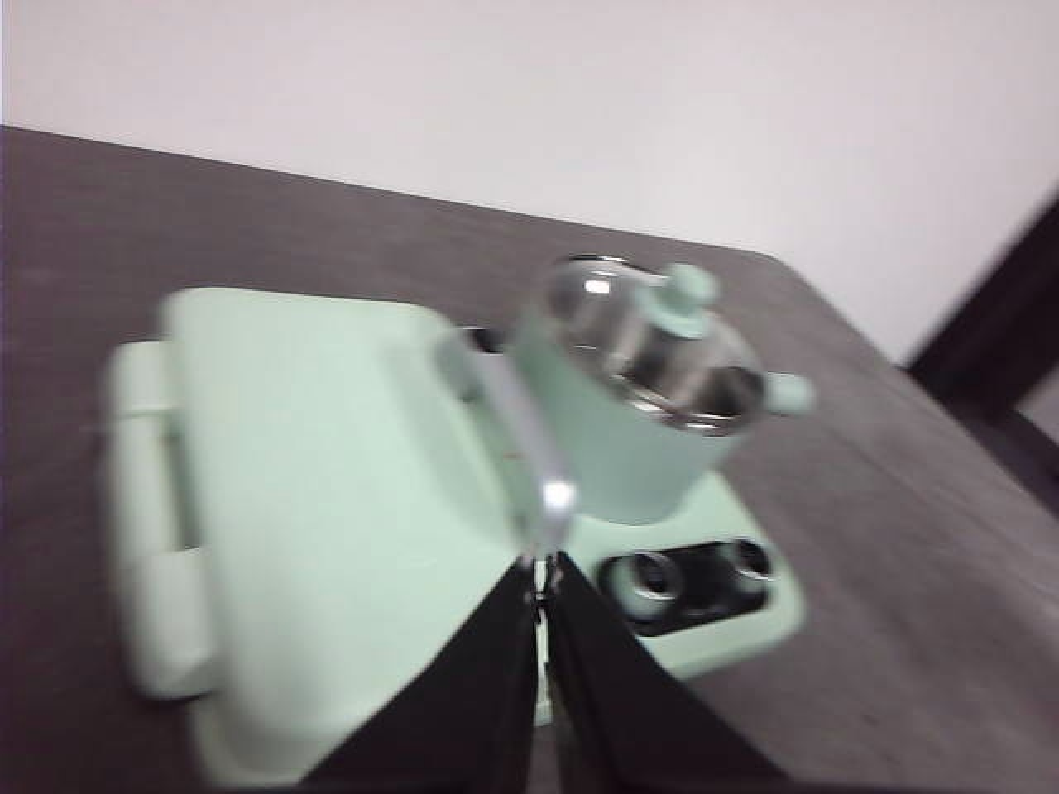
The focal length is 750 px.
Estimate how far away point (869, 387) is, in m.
0.92
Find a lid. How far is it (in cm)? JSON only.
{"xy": [637, 326], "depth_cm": 45.4}
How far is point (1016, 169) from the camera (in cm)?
127.4
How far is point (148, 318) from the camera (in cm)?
49.6
